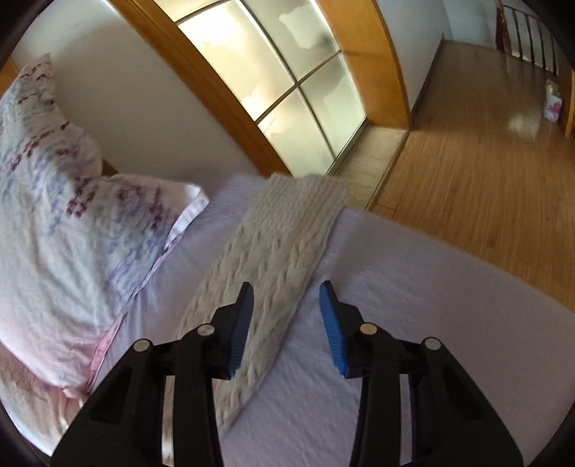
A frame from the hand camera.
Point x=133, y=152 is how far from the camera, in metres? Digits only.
0.274
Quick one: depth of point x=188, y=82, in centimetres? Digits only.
28.0
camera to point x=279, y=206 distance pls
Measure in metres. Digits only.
0.182
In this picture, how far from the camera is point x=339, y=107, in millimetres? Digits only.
963
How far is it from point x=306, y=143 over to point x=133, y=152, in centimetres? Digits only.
76.9
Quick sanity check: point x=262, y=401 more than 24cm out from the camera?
no
